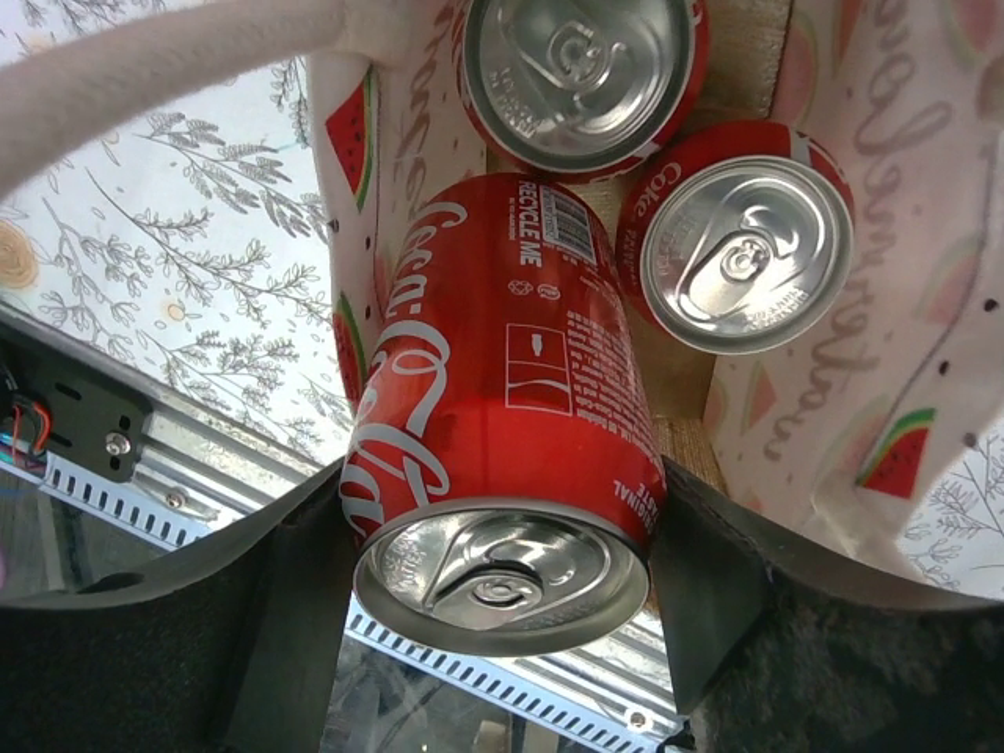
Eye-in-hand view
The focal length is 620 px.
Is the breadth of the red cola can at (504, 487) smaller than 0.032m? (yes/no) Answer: No.
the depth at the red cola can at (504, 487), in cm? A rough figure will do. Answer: 10cm.
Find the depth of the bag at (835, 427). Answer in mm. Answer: 198mm.
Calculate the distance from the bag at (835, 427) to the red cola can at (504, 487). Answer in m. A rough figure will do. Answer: 0.15m.
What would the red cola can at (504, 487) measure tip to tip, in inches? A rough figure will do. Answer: 4in.
